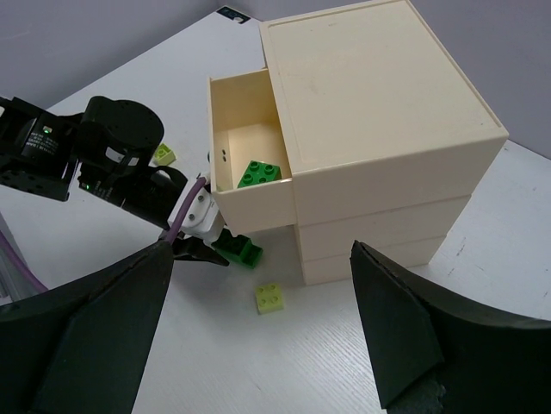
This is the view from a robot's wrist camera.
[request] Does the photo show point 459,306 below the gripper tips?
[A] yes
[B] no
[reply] [A] yes
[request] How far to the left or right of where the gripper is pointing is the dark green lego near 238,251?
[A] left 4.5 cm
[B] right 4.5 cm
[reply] [A] left 4.5 cm
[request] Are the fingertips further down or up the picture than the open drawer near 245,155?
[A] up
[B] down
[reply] [B] down
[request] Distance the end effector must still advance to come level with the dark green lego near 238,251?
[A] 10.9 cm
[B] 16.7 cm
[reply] [B] 16.7 cm
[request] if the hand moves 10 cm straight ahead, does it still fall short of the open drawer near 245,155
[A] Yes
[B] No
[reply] [A] Yes
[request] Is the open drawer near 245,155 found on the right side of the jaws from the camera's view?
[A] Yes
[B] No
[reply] [B] No
